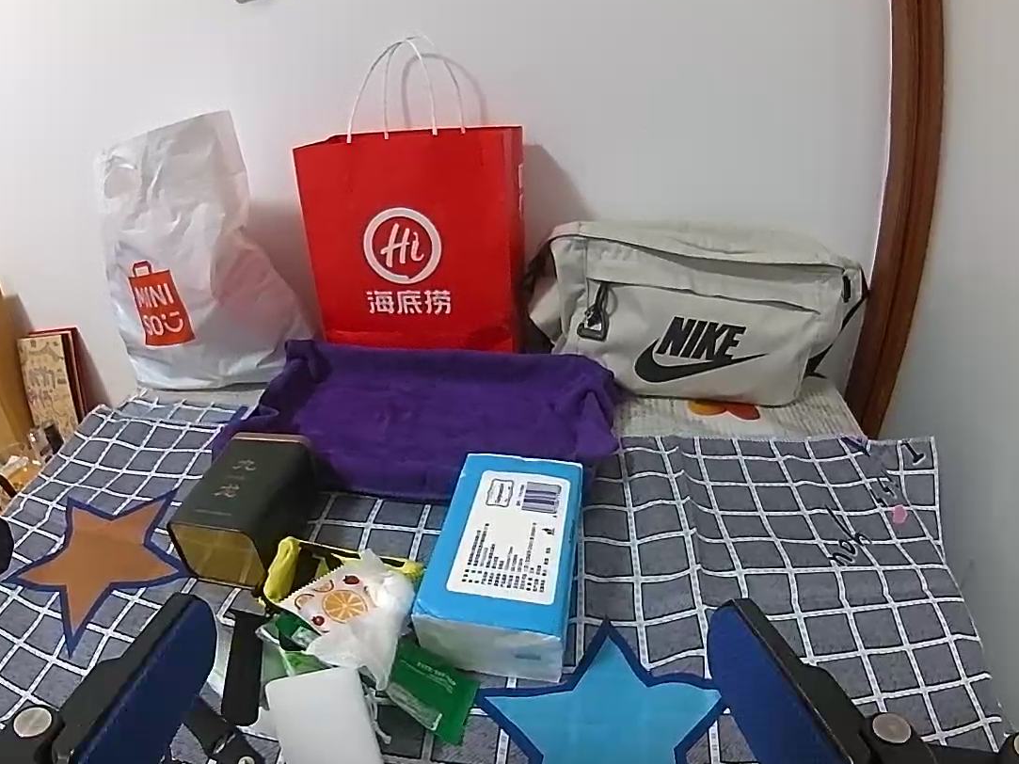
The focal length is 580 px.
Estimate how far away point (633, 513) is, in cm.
45.9
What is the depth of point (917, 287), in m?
0.552
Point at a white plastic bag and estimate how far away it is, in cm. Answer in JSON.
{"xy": [207, 312], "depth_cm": 57.8}
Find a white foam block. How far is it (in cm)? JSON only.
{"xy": [322, 724], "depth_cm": 26.7}
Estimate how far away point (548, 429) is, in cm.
55.9
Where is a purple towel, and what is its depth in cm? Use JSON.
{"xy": [390, 423], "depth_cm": 58.3}
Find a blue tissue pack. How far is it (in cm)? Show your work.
Location: (495, 589)
Opposite edges: (432, 553), (573, 574)
Apparent size = √((573 − 432)² + (574 − 553)²) = 143 px
Actual size ≈ 8.9 cm
Distance from the camera = focal length × actual size ÷ apparent size = 580 × 8.9 ÷ 143 = 36.1 cm
